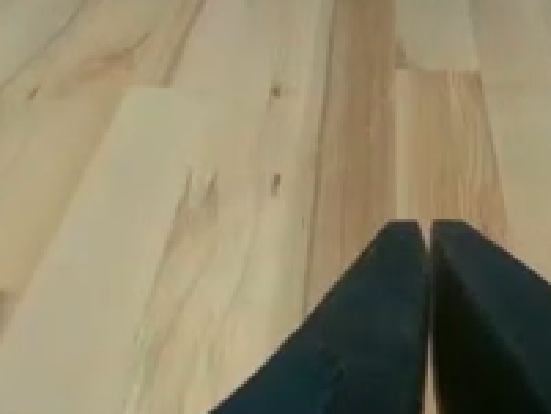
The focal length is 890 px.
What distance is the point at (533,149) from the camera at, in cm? ~38.9 cm
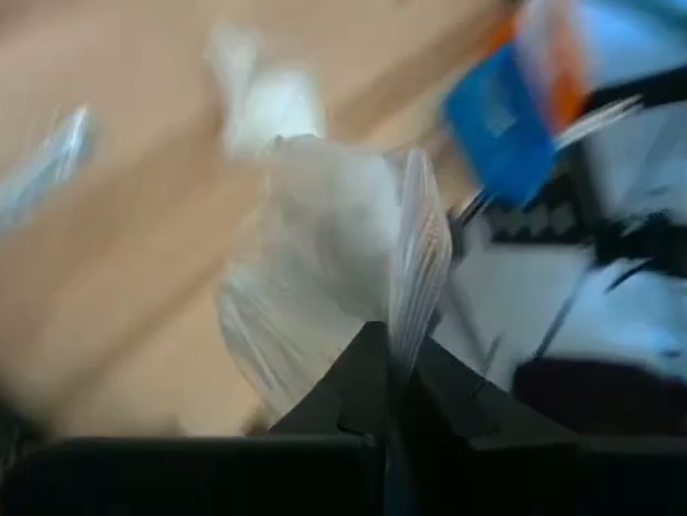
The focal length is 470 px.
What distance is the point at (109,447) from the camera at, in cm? ~3.4 cm
